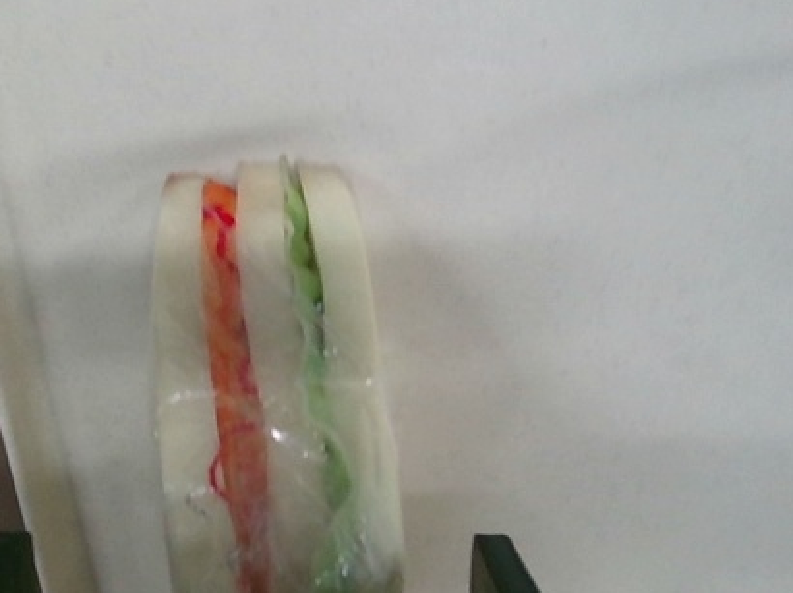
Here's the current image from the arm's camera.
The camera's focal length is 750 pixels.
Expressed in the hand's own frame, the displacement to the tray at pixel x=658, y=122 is 9.5 centimetres right, 9.3 centimetres up and 3.2 centimetres forward.
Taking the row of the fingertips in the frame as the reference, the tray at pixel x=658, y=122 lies above it.
